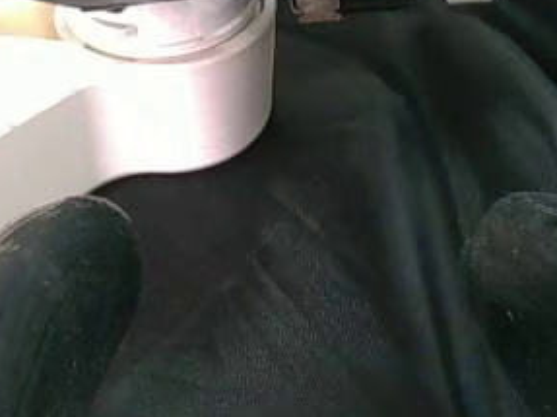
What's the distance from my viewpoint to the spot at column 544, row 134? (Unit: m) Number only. 0.209
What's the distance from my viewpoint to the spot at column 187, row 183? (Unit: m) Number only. 0.205
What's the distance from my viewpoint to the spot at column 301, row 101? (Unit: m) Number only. 0.223
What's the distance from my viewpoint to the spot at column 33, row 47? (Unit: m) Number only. 0.178
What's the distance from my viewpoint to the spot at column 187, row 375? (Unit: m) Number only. 0.166
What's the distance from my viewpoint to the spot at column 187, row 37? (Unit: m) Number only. 0.169
